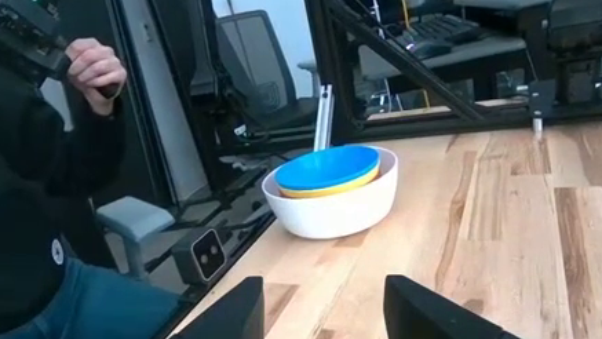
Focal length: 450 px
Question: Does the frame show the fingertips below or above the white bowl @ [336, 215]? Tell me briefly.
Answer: In the frame, the fingertips are below the white bowl @ [336, 215].

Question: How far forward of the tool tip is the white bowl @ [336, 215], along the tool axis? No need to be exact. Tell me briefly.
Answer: Around 357 millimeters to go.

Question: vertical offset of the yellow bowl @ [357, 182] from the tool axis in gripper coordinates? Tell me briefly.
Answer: It's 75 millimeters down in the gripper's frame.

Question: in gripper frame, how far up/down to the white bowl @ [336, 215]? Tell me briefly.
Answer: It's 113 millimeters down.

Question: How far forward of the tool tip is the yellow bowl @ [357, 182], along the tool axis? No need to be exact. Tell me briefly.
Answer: Around 353 millimeters to go.

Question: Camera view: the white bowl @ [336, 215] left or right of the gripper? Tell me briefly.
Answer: Easy: right.

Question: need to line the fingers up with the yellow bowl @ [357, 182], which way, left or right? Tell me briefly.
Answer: Should be right.

